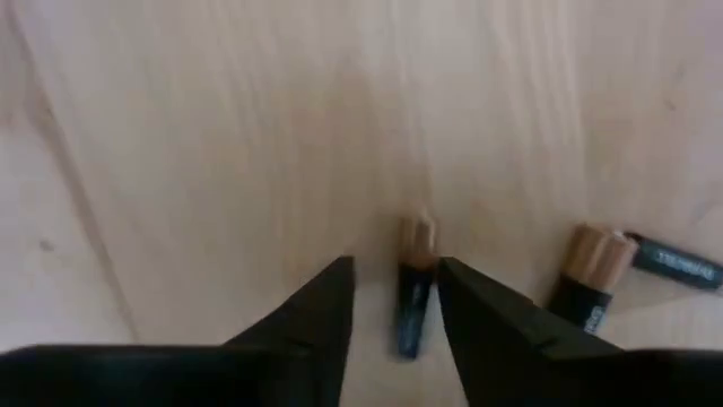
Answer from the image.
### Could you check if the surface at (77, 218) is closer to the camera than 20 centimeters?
Yes.

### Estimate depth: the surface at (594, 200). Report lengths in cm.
About 10.0 centimeters.

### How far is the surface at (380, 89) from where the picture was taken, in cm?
About 8.9 centimeters.

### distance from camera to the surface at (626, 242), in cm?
About 9.6 centimeters.

